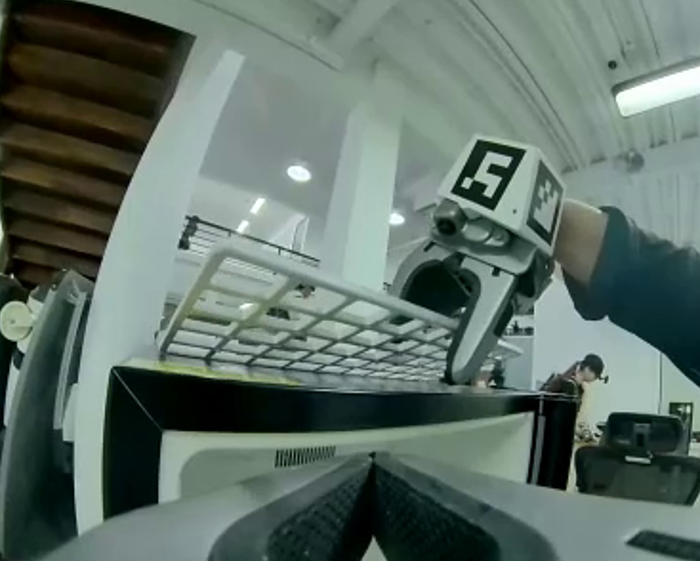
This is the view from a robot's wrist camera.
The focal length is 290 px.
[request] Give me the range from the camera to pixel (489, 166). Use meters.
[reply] Around 0.204 m.
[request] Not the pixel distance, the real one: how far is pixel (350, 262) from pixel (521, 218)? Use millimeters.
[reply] Around 1018 mm.
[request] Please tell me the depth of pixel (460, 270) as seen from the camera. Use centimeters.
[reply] Around 22.8 cm.
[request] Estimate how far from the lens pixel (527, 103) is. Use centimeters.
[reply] Around 154.4 cm.
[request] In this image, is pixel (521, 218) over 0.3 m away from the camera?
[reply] No.
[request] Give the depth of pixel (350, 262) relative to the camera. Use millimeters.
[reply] Around 1187 mm.
